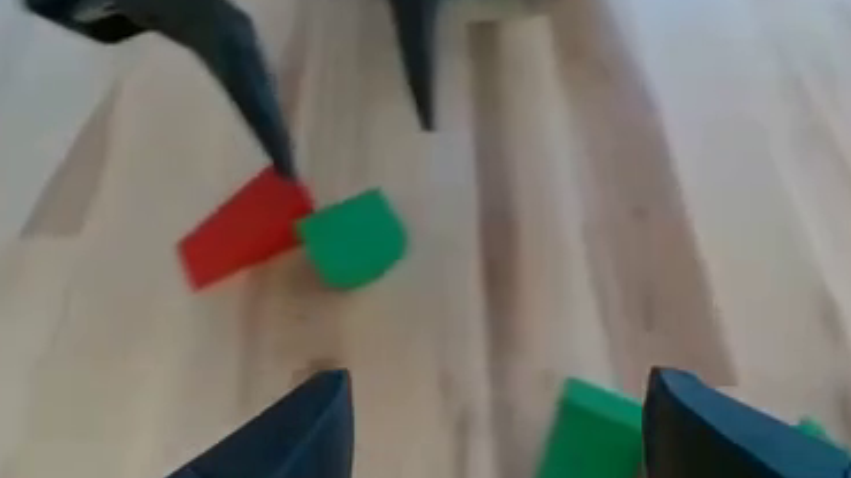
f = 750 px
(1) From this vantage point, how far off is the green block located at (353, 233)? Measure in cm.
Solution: Roughly 30.2 cm.
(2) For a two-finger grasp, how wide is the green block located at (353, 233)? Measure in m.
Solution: Roughly 0.038 m.
